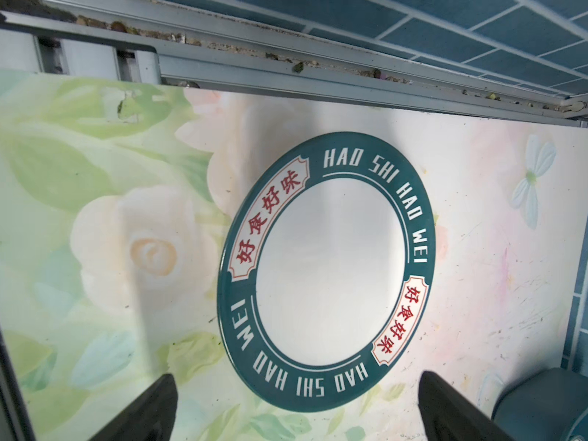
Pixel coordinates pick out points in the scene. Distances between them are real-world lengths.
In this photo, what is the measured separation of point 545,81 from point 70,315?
1.779 ft

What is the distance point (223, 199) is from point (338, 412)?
0.629 ft

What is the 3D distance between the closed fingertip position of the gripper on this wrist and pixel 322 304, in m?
0.094

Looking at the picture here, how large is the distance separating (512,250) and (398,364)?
0.218 m

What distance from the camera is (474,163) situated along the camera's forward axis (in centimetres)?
25.5

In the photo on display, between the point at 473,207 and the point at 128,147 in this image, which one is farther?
the point at 473,207

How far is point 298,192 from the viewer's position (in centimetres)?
16.3

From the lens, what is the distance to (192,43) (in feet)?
0.553

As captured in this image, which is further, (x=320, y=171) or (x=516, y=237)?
(x=516, y=237)

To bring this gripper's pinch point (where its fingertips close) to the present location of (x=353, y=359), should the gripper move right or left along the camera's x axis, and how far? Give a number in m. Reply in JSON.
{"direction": "right", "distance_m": 0.050}

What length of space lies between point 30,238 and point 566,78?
22.06 inches

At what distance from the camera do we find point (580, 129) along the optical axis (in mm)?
363

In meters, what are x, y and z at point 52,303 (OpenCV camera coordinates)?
(-0.112, 0.036, 0.113)

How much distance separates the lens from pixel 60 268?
4.50 inches

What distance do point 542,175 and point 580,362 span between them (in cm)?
40.0

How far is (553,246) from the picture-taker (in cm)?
36.9

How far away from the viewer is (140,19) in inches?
5.90

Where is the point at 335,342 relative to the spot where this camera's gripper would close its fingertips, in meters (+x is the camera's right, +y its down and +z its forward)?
(0.033, 0.032, 0.099)

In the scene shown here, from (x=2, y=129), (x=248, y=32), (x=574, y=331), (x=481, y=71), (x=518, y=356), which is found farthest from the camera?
(x=574, y=331)

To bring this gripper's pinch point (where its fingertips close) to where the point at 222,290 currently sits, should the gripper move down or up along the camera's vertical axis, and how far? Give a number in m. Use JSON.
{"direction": "up", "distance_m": 0.020}

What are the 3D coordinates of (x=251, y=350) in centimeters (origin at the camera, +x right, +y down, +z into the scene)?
(-2.7, 7.9, 15.4)

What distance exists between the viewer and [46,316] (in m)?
0.112

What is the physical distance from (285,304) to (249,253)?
0.043m

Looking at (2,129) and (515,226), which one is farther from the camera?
(515,226)

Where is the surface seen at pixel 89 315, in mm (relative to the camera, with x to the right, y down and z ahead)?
(-101, 44, 120)

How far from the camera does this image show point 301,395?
175 millimetres

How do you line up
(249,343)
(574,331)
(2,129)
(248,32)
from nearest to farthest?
(2,129) < (249,343) < (248,32) < (574,331)
